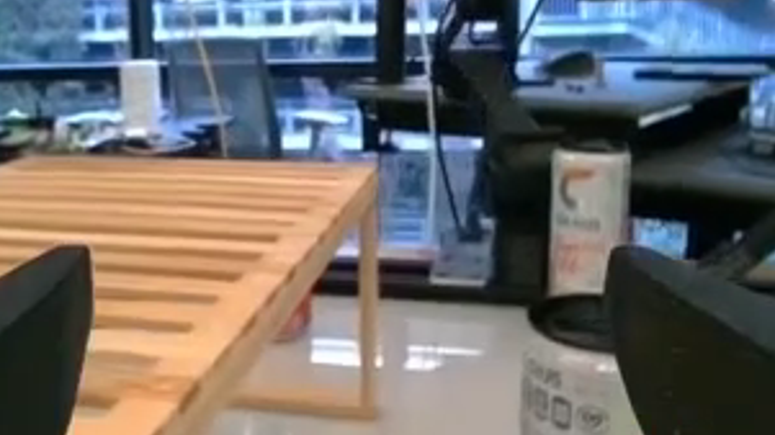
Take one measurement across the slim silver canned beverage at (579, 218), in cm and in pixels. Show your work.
Real span: about 5.7 cm
Opposite edges: (552, 217), (627, 220)
Apparent span = sqrt((627 - 552)^2 + (220 - 217)^2) = 75 px
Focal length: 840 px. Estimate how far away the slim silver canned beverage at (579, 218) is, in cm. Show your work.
Depth = focal length * real span / apparent span = 840 * 5.7 / 75 = 63.8 cm
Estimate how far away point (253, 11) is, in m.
3.410
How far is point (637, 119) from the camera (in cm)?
104.0
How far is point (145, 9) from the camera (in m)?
3.455
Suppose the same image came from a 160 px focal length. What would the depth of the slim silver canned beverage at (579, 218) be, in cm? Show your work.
Depth = focal length * real span / apparent span = 160 * 5.7 / 75 = 12.2 cm
